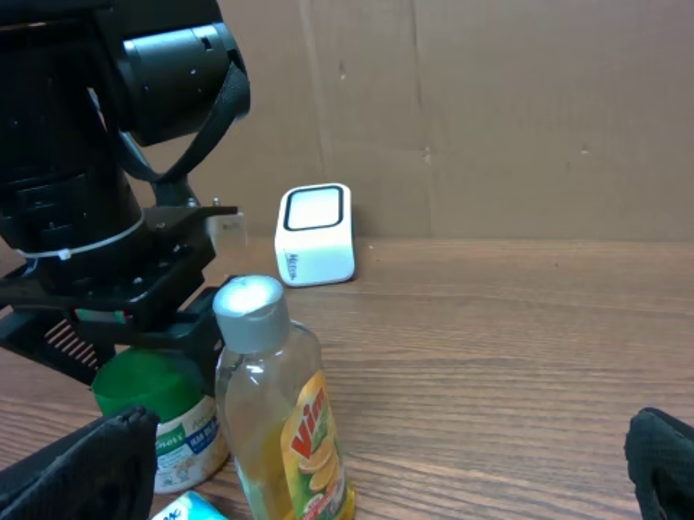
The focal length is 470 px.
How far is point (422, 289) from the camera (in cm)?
52.5
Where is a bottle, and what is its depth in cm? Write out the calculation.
Pixel: (271, 389)
Edges: (220, 416), (326, 390)
Span in the image = sqrt((326 - 220)^2 + (416 - 390)^2) = 109 px
Real span ≈ 5.0 cm
Distance = focal length * real span / span in the image = 470 * 5.0 / 109 = 21.6 cm
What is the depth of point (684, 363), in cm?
37.2
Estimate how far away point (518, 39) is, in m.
0.521
